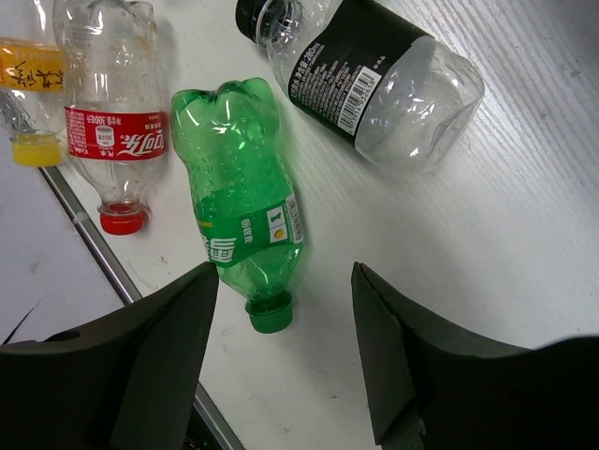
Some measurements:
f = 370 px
1. Should a gripper that must stay clear of the green bottle at (226, 127) avoid moving left from the red-labelled bottle at (117, 121), as seen by the camera?
no
2. After a top-bottom mirror of this image, would the red-labelled bottle at (117, 121) sit in the right or left half?
left
